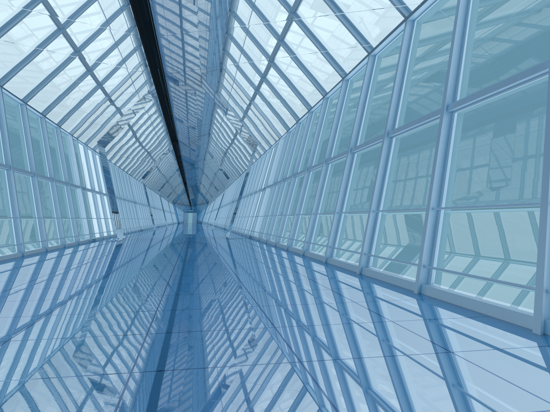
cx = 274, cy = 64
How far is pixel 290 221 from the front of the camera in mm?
25700

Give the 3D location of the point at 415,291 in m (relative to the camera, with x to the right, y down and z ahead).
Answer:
(1.63, 2.64, 5.29)

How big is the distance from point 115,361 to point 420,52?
39869 mm

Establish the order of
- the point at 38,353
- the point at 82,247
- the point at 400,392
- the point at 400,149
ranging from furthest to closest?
the point at 400,149
the point at 82,247
the point at 38,353
the point at 400,392

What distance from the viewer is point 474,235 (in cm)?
3407

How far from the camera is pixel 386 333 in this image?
348 centimetres

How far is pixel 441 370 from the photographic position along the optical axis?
262 centimetres

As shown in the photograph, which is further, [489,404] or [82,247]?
[82,247]

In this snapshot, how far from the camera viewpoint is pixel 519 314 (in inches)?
146

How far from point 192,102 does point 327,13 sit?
17.2ft

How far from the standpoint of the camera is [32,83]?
11.7 m

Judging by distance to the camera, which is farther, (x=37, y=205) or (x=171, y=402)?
(x=37, y=205)

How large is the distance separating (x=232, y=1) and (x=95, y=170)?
1687 centimetres

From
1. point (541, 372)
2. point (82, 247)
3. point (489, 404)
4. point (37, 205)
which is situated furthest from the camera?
point (82, 247)

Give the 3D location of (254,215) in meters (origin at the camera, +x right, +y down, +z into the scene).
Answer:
(-0.93, 6.98, 21.01)

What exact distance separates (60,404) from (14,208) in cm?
1153

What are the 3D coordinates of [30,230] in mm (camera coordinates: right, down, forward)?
(-14133, 9619, 26327)

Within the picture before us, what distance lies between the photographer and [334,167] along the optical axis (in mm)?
26991

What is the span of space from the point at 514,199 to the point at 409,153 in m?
12.5

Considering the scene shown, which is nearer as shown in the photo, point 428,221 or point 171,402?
point 171,402

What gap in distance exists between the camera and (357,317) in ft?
13.2

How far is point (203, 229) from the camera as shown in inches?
1493

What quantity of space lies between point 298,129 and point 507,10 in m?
36.9
